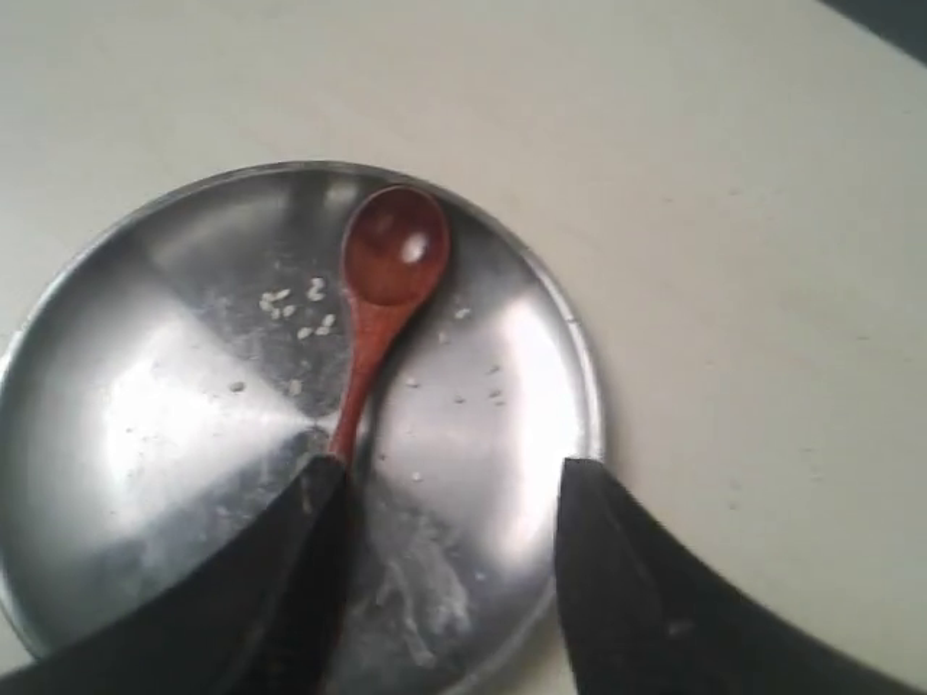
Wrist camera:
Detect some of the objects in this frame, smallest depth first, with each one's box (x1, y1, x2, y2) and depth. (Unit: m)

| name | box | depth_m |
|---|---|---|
| round metal plate | [0, 162, 603, 694] | 0.245 |
| red wooden spoon | [329, 185, 450, 465] | 0.271 |

